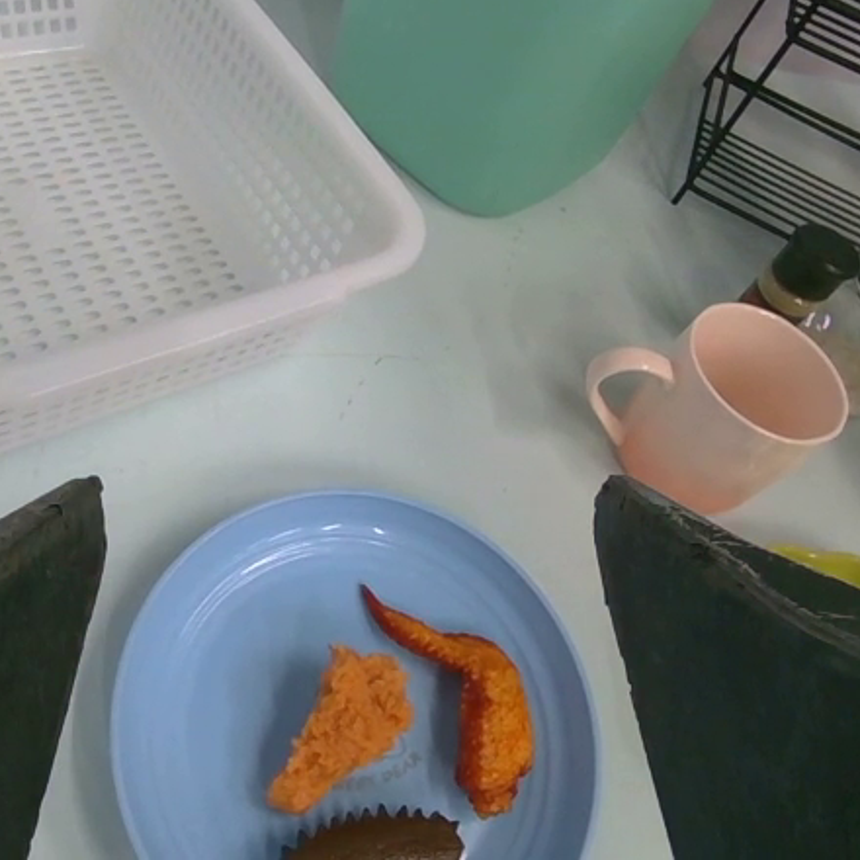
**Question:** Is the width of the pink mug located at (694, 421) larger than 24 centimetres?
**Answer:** no

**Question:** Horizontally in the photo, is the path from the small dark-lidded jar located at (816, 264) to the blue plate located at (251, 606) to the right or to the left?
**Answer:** left

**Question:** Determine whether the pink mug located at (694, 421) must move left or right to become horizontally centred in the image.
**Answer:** left

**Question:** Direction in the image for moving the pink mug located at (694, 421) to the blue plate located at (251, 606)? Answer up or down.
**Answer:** down

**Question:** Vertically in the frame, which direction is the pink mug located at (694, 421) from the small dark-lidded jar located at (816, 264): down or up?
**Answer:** down

